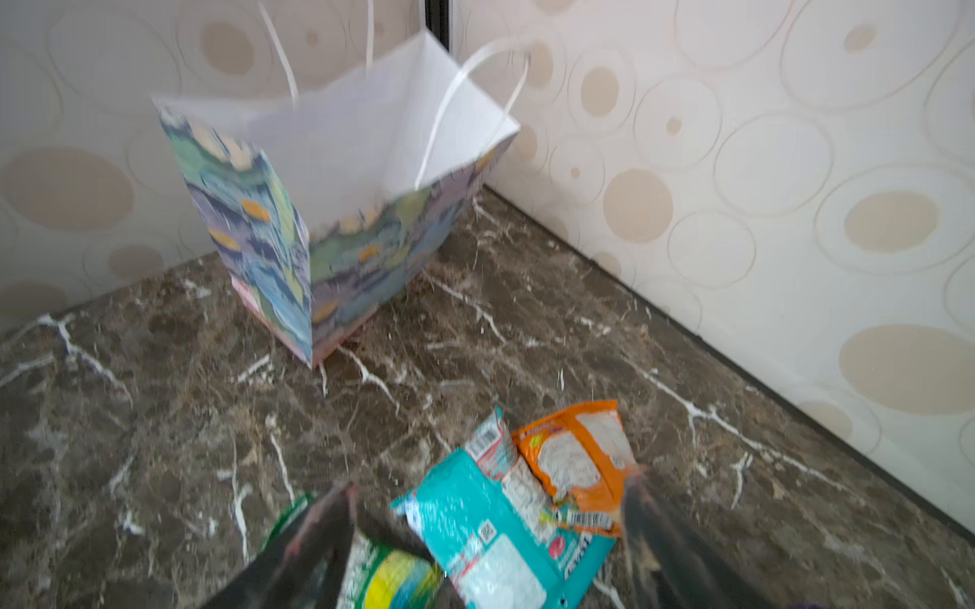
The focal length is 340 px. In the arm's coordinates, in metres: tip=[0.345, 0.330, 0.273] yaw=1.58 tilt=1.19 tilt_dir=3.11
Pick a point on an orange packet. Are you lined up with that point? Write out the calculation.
Orange packet: pixel (581, 452)
Spot straight below the gripper: (459, 582)
Offset right in the picture ~ 0.105 m
Offset up in the picture ~ 0.086 m
Picture right, in the arm's axes = (cos(yaw), sin(yaw)) = (cos(1.58), sin(1.58)) = (-0.009, 1.000)
Picture up, in the arm's axes = (-sin(yaw), cos(yaw)) = (-1.000, -0.009)
Move = offset right * picture right + offset up * picture up = 0.105 * (-0.009, 1.000) + 0.086 * (-1.000, -0.009) = (-0.087, 0.104) m
New position = tip + move = (0.345, 0.330) + (-0.087, 0.104) = (0.258, 0.434) m
Distance to move = sqrt((-0.087)**2 + 0.104**2) = 0.136 m
Lined up (within 0.02 m)? 0.136 >= 0.02, so no
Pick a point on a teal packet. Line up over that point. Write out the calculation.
Teal packet: pixel (490, 543)
Spot straight below the gripper: (459, 582)
Offset right in the picture ~ 0.024 m
Offset up in the picture ~ 0.024 m
Picture right, in the arm's axes = (cos(yaw), sin(yaw)) = (cos(1.58), sin(1.58)) = (-0.009, 1.000)
Picture up, in the arm's axes = (-sin(yaw), cos(yaw)) = (-1.000, -0.009)
Move = offset right * picture right + offset up * picture up = 0.024 * (-0.009, 1.000) + 0.024 * (-1.000, -0.009) = (-0.024, 0.024) m
New position = tip + move = (0.345, 0.330) + (-0.024, 0.024) = (0.321, 0.354) m
Distance to move = sqrt((-0.024)**2 + 0.024**2) = 0.034 m
Already lined up (within 0.02 m)? 0.034 >= 0.02, so no
